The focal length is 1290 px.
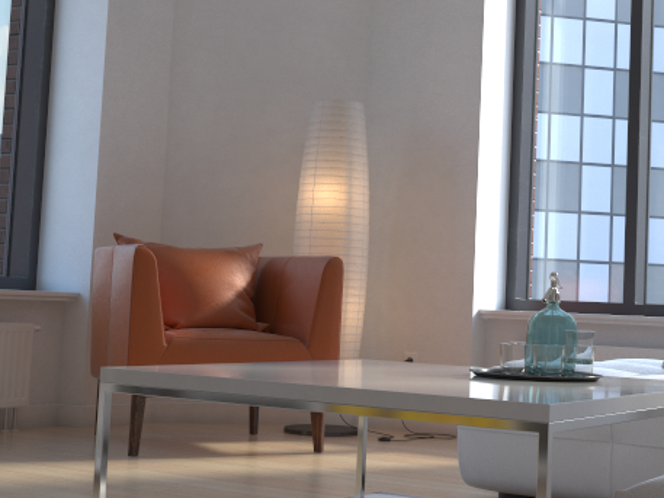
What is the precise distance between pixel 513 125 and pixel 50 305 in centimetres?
240

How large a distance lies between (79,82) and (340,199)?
1.33 m

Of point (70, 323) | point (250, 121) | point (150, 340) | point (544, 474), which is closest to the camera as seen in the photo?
point (544, 474)

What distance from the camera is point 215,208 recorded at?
20.8 feet

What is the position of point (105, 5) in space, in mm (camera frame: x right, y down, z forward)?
(-1043, -1128, 5978)

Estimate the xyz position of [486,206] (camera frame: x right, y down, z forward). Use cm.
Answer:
(75, -20, 621)

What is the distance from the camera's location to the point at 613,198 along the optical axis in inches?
245

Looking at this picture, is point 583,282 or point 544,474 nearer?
point 544,474

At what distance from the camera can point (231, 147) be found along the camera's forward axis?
6.38 meters

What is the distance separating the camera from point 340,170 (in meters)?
5.95

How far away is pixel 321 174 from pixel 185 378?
3243 millimetres

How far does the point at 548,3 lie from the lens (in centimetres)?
648

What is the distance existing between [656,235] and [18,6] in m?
3.22

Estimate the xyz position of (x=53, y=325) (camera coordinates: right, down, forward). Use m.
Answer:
(-1.26, 0.34, 5.94)

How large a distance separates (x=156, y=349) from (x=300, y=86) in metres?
2.00

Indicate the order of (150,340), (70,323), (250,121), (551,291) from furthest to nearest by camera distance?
(250,121) > (70,323) > (150,340) > (551,291)

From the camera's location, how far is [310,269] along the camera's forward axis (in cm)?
533

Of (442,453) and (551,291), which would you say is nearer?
(551,291)

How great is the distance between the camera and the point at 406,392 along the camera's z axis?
97.4 inches

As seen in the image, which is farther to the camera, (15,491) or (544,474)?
(15,491)

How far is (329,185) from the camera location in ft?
19.5

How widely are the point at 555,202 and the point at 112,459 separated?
2683mm

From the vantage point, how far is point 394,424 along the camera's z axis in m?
6.30
